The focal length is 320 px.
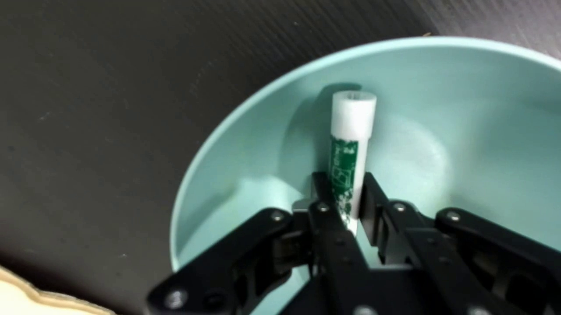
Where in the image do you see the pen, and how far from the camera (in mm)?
(344, 157), 143 mm

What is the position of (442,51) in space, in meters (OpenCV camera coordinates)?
(0.054, -0.037, 0.110)

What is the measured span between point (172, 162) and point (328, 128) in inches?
3.51

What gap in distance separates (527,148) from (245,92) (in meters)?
0.137

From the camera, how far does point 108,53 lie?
0.155 metres

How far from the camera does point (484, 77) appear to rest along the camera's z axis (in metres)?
0.128

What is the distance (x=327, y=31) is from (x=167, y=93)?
0.276 feet

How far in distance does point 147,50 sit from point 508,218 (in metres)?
0.203

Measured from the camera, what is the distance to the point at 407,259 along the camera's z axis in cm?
10.1

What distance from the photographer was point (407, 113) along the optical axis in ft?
0.519

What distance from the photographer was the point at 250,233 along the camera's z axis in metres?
0.109

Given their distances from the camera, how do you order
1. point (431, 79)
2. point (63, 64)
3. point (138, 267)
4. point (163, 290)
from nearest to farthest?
point (163, 290) → point (431, 79) → point (63, 64) → point (138, 267)

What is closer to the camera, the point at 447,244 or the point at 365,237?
the point at 447,244

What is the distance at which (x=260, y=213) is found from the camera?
0.121 metres

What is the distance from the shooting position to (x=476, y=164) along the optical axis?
168 millimetres

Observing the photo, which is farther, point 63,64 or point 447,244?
point 63,64

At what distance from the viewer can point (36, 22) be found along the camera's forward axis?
15.2 cm

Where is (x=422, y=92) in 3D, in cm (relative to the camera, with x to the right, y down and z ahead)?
(6.4, -3.1, 14.8)
